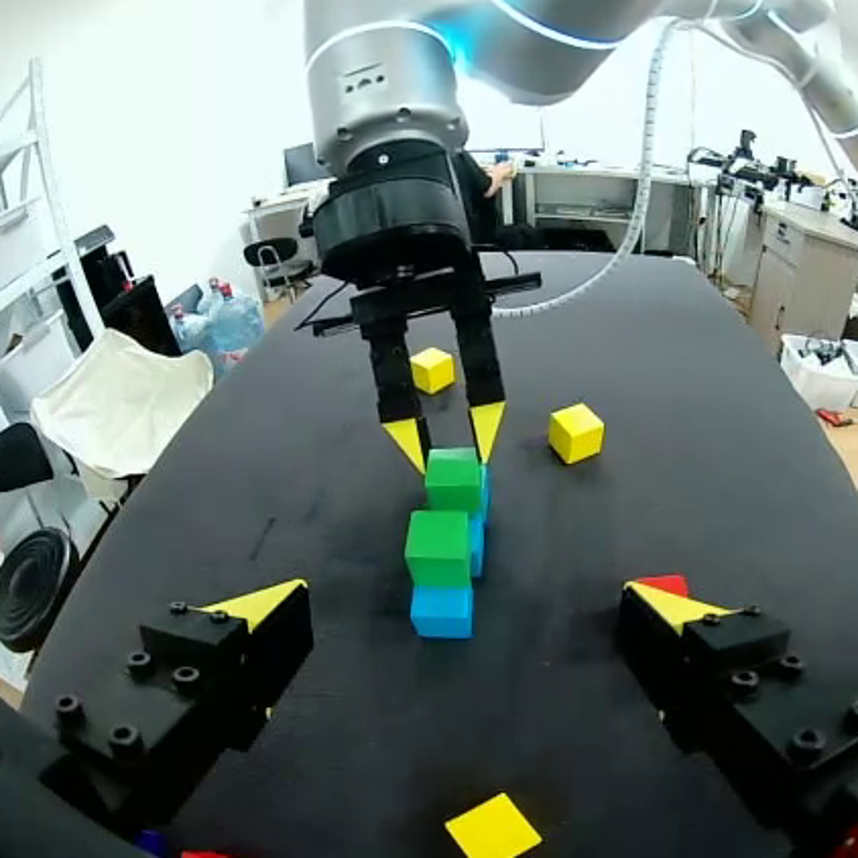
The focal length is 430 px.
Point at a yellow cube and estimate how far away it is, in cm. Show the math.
Location: (576, 434)
Edges: (567, 409), (586, 457)
Size in pixels = √((586 − 567)² + (457 − 409)²) = 52 px
Actual size ≈ 3.9 cm
Depth = focal length × actual size ÷ size in pixels = 430 × 3.9 ÷ 52 = 32.2 cm
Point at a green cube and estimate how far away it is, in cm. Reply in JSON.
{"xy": [436, 554], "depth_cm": 20.6}
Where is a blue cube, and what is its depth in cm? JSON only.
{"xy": [440, 610], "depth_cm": 21.0}
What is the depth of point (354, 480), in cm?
33.1
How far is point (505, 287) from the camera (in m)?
0.230
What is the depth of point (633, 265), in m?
0.658
